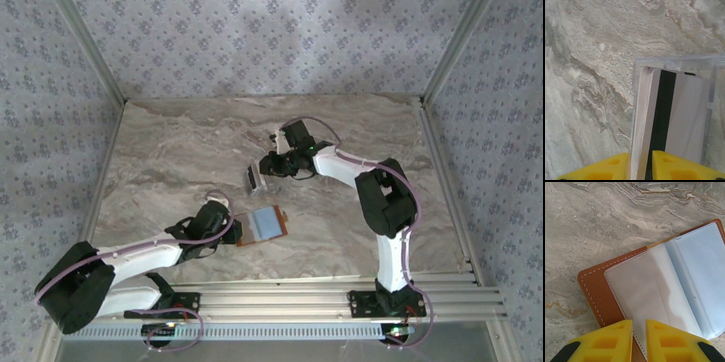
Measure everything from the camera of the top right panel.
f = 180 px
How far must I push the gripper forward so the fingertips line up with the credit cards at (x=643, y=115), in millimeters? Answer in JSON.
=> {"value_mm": 14}
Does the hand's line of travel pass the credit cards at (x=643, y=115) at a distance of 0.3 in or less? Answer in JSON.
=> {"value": false}
